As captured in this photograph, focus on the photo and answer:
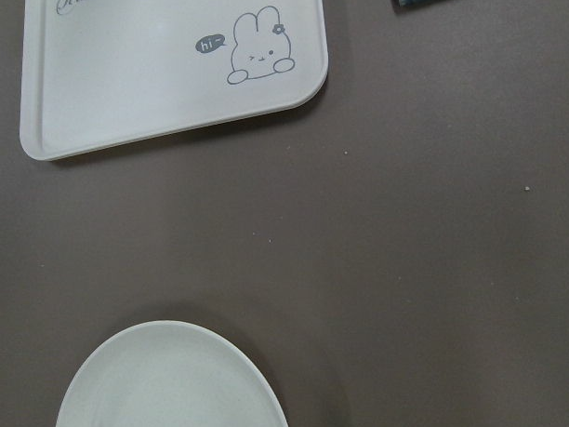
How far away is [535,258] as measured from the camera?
27.5cm

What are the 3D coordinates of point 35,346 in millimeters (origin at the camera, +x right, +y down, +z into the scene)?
(-224, 120, 386)

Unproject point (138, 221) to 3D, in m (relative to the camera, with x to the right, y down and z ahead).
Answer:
(-0.127, 0.007, 0.373)

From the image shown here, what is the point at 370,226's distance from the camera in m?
0.31

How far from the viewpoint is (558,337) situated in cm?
26.4

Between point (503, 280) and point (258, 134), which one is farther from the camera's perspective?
point (258, 134)

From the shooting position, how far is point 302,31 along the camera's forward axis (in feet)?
1.15

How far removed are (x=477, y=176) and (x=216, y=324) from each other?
8.66 inches

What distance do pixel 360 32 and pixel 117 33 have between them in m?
0.23

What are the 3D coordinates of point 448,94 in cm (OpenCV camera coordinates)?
(11.7, -8.5, 30.7)

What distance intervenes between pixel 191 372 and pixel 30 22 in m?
0.39

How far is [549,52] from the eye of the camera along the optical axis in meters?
0.29

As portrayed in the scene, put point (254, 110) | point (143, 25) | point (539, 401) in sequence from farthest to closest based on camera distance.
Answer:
point (143, 25) → point (254, 110) → point (539, 401)

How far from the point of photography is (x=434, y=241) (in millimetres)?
295

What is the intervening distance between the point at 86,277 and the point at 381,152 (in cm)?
27.5

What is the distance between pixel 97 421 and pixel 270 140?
0.27 meters

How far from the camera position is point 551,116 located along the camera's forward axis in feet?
0.93

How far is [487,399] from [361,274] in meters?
0.11

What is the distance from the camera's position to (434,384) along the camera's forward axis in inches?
11.08

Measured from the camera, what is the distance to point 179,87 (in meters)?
0.38

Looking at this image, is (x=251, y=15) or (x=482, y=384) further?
(x=251, y=15)

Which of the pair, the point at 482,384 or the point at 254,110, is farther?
the point at 254,110

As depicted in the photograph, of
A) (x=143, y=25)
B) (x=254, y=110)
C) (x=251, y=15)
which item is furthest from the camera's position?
(x=143, y=25)
